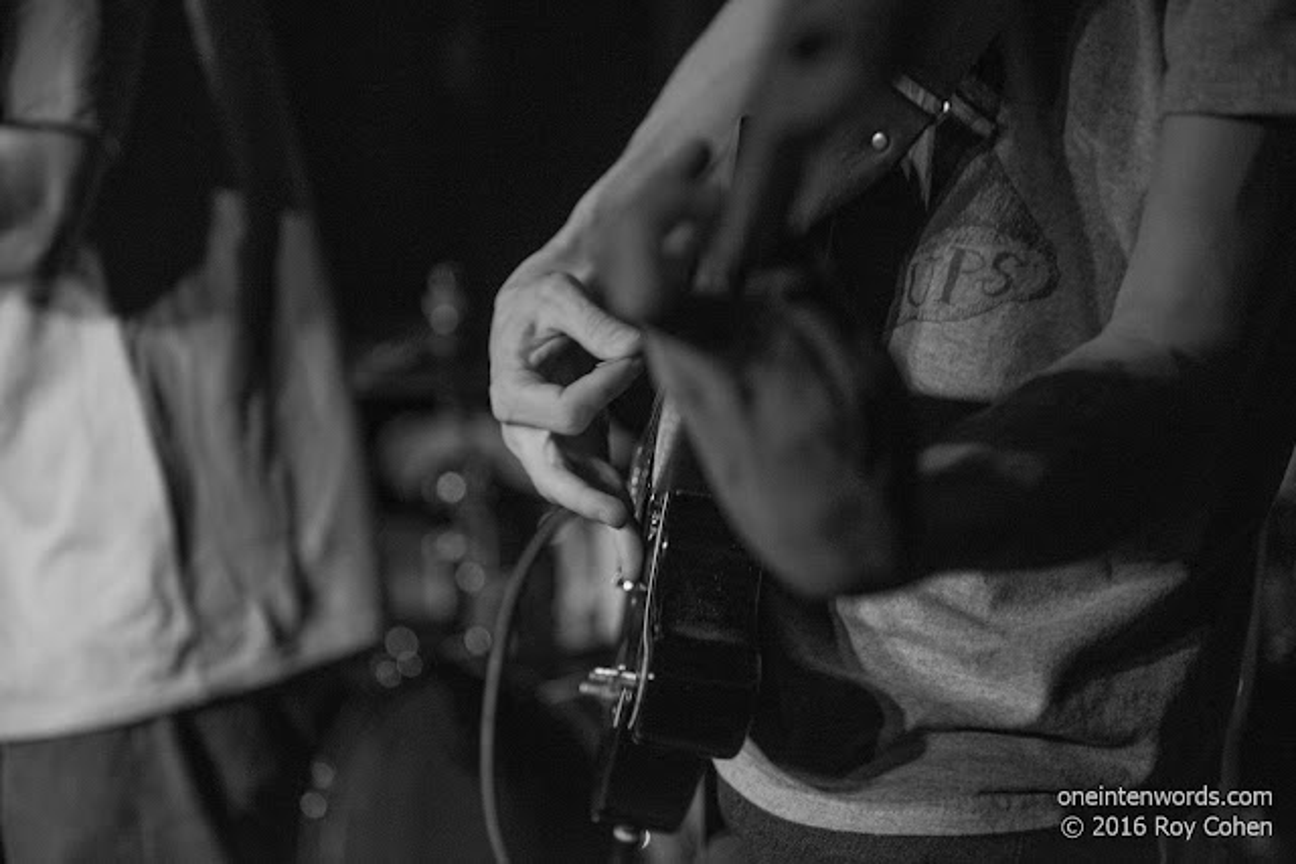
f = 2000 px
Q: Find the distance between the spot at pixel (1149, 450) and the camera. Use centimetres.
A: 105.3
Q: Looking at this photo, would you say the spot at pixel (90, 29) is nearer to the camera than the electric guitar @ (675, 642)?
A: no
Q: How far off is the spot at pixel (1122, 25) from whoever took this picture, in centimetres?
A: 117.3
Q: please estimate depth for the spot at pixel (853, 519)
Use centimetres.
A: 89.9
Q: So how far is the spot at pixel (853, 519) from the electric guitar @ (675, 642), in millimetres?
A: 393
